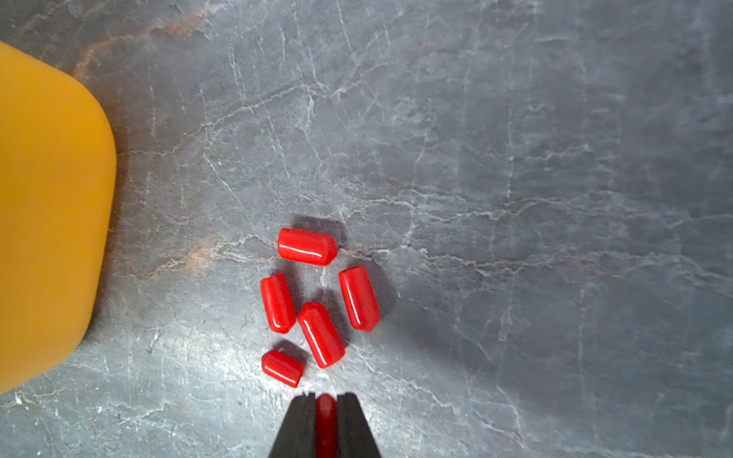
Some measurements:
The grey bench seen at column 568, row 209 sits 12.0 cm from the camera.
Between the point at column 361, row 269 and the point at column 91, row 384, the nearer to the camera turns out to be the point at column 361, row 269.
Weighing the point at column 325, row 440 against the point at column 519, row 133 for camera distance, the nearer is the point at column 325, row 440.
The image puts the point at column 24, row 107 at a depth of 9.9 cm.
From where the picture was taken, the point at column 318, row 215 is about 13.2 cm away.
Seen from the camera, the point at column 674, row 358 lies at a depth of 11.8 cm.
